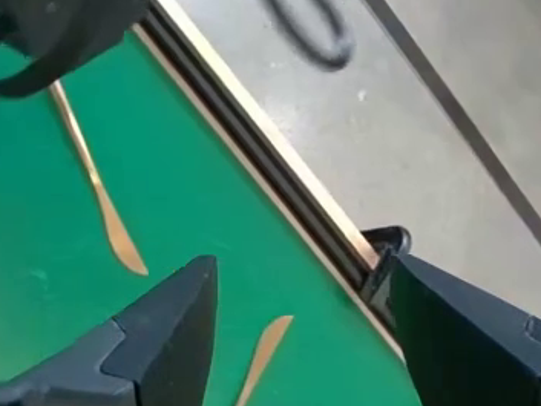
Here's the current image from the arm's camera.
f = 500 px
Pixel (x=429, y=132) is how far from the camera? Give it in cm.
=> It's about 161.9 centimetres away.
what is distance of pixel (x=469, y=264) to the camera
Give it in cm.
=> 157.1 centimetres, roughly.
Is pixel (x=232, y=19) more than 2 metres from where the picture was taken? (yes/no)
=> No.
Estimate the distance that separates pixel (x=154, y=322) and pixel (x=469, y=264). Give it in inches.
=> Just about 64.6 inches.
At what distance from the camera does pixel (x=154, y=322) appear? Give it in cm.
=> Maybe 7.2 centimetres.
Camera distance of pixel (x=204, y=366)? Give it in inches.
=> 3.5 inches or so.
